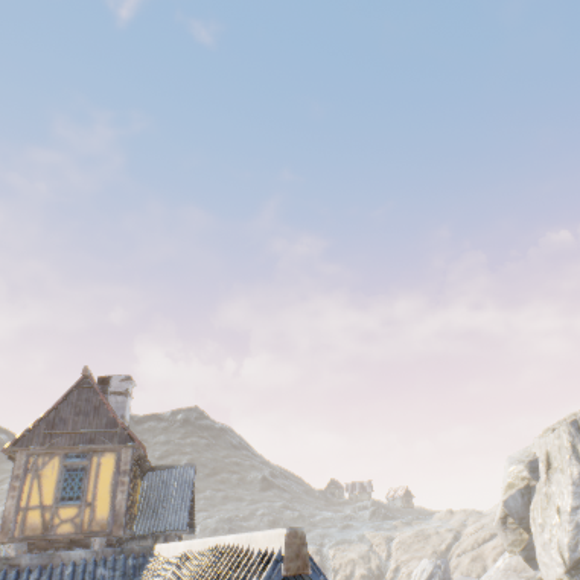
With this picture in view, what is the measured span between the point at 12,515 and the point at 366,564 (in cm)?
6428

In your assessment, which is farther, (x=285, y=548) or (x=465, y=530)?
(x=465, y=530)

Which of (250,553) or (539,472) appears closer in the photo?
(250,553)

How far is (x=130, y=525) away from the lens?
68.4ft

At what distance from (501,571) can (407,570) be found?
930 inches

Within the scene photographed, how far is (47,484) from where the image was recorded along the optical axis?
62.4ft

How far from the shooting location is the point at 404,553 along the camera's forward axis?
239 ft

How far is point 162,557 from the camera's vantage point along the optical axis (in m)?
9.16

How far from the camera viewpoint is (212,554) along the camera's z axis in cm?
573

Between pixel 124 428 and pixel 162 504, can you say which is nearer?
pixel 124 428

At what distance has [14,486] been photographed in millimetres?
18820

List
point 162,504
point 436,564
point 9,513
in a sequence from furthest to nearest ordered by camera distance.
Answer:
point 436,564
point 162,504
point 9,513

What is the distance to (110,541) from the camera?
1991 centimetres

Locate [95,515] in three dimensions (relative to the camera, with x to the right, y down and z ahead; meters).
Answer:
(-7.07, 8.19, 18.87)

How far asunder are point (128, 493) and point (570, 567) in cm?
3187

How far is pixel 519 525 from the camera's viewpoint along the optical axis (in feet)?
142

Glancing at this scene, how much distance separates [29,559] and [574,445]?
38797 millimetres

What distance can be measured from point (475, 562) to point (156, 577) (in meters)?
66.2

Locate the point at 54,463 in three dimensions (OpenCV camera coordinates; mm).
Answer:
(-8830, 6474, 19363)

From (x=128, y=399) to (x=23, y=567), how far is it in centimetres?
1854

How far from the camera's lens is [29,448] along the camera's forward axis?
63.9 feet

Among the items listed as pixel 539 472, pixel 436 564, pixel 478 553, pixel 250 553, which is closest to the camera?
pixel 250 553

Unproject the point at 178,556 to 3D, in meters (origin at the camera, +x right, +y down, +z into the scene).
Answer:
(-1.65, 4.00, 7.75)
